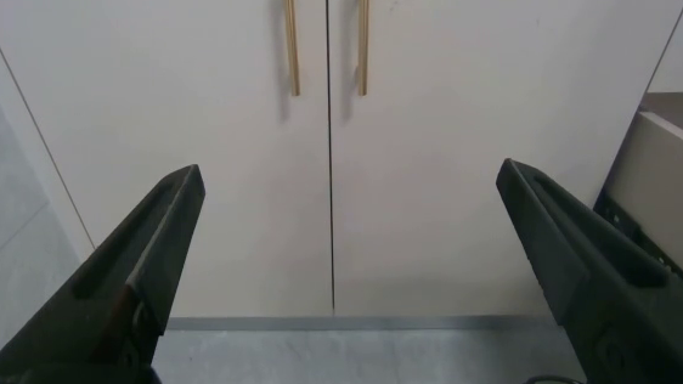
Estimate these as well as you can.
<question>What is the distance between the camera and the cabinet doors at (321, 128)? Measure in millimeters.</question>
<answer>Maybe 497 millimeters.</answer>
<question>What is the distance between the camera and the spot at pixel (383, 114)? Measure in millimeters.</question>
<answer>Maybe 489 millimeters.</answer>
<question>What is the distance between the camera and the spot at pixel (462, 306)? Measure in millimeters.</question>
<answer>Maybe 707 millimeters.</answer>
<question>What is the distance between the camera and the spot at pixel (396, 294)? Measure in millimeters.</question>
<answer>Maybe 686 millimeters.</answer>
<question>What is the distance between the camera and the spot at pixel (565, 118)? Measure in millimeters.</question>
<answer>Maybe 498 millimeters.</answer>
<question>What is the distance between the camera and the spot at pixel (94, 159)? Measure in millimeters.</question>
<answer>Maybe 514 millimeters.</answer>
